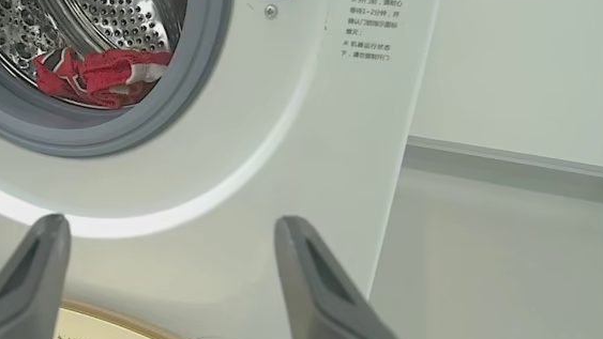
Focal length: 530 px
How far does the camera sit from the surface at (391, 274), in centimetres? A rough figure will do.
85 cm
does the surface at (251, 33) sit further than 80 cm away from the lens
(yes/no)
no
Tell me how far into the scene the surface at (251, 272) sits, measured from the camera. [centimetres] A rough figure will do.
45 cm
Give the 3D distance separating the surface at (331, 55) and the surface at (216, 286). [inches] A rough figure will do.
9 in
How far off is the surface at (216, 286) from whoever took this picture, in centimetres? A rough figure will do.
46 cm
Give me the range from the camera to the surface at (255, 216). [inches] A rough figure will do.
17 in
